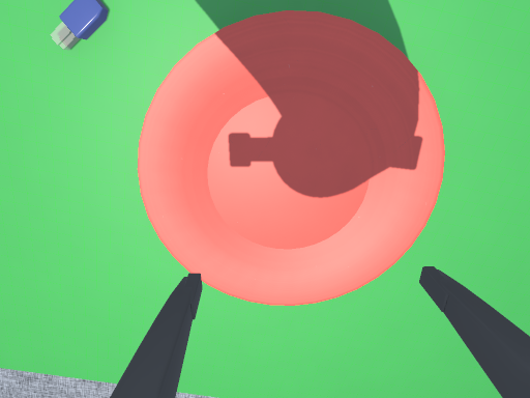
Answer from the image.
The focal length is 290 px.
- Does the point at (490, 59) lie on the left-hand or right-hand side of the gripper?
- right
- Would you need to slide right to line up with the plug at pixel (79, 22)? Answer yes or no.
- no
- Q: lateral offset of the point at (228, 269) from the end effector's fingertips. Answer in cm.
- 5.1 cm left
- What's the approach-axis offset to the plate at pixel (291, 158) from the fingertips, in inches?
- 5.5 in
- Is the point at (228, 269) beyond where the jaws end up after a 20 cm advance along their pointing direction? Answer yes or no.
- no
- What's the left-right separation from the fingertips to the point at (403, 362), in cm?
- 14.7 cm right
